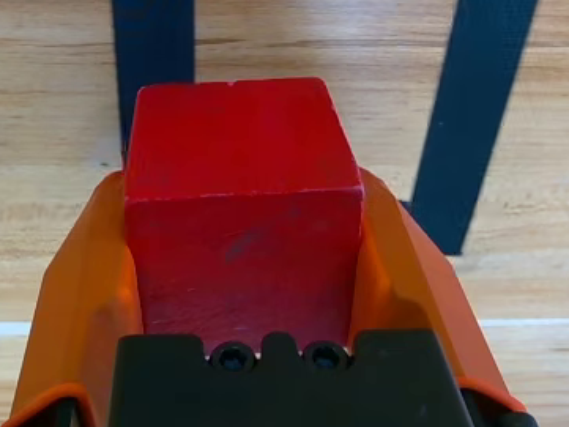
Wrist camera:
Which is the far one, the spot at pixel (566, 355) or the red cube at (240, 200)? The spot at pixel (566, 355)
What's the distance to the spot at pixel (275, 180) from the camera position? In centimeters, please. Approx. 11.1 centimeters
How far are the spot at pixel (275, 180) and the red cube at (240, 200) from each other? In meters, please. Approx. 0.007 meters
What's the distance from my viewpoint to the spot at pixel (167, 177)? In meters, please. Approx. 0.110 meters
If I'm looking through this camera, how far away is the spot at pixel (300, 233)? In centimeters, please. Approx. 11.4 centimeters
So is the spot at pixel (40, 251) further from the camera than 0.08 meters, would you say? Yes
